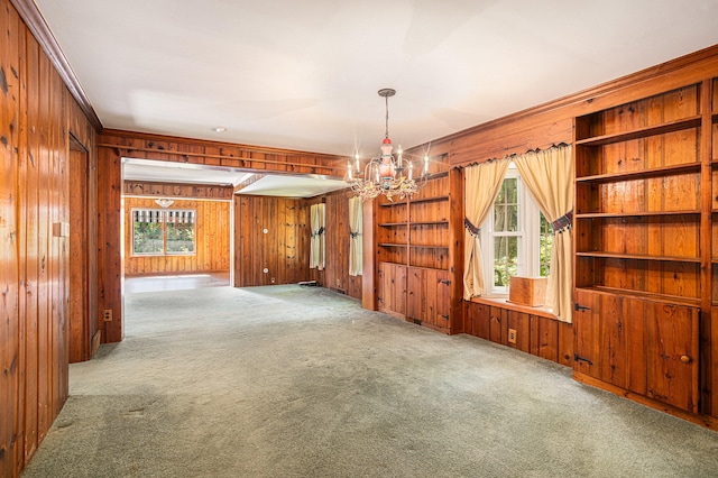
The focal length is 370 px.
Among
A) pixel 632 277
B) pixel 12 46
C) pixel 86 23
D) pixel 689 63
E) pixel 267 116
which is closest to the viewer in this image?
pixel 12 46

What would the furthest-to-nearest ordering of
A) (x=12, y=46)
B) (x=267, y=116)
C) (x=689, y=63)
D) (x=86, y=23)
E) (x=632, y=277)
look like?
(x=267, y=116), (x=632, y=277), (x=689, y=63), (x=86, y=23), (x=12, y=46)

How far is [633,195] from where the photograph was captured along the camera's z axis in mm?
3238

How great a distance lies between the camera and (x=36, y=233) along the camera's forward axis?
2.27m

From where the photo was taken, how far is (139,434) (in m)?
2.42

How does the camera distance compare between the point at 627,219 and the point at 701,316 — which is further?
the point at 627,219

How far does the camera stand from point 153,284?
10.0 metres

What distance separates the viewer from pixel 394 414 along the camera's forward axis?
8.82ft

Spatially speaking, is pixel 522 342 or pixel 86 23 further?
pixel 522 342

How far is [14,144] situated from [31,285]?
0.83 meters

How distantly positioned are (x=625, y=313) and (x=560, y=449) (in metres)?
1.34

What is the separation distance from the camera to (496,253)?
15.9ft

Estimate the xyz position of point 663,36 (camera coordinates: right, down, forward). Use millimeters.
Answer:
(1992, -1324, 2439)

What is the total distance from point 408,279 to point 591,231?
2.65 m

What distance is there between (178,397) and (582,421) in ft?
9.92

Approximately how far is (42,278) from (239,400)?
1587 millimetres

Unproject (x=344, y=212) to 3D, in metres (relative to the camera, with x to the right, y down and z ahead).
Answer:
(-0.32, -0.60, 8.55)

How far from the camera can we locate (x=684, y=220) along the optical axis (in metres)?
2.92

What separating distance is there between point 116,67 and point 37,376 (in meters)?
2.28

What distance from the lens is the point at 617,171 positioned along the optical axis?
335 centimetres

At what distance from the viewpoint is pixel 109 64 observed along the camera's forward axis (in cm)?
287

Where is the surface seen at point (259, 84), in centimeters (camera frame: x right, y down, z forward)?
(-86, -134, 324)

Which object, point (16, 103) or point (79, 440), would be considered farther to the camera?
point (79, 440)
